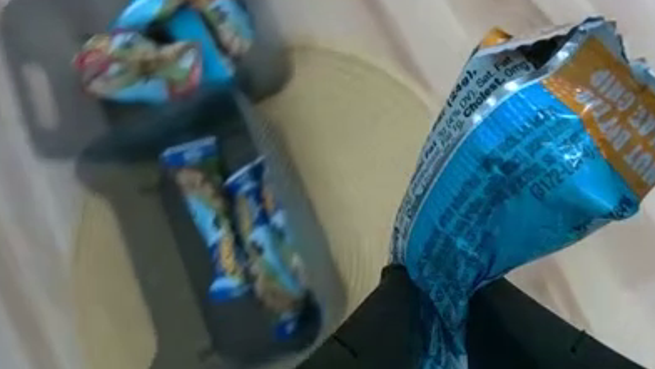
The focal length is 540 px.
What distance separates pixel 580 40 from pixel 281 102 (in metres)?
0.386

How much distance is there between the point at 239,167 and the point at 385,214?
0.401ft

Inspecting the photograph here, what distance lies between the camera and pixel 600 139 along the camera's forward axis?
78 millimetres

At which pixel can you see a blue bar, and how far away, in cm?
(512, 214), 8.4 cm

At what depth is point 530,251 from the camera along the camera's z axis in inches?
3.38

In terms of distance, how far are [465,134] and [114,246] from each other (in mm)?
462

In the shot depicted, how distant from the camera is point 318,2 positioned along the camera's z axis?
45.7 cm

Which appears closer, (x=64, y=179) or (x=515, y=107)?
(x=515, y=107)

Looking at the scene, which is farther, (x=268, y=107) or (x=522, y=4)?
(x=268, y=107)

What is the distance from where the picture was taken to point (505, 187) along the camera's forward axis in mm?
83

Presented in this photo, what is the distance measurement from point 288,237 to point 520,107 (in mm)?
339

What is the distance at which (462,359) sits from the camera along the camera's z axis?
101 mm

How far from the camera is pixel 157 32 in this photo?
45.7 centimetres

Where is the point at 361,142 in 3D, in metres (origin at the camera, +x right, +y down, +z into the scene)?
(0.028, -0.033, 0.432)

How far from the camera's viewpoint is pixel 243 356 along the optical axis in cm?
44.5

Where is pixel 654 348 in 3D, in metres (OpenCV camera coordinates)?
(0.225, 0.113, 0.346)

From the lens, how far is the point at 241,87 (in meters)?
0.448

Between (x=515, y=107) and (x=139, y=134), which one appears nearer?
(x=515, y=107)
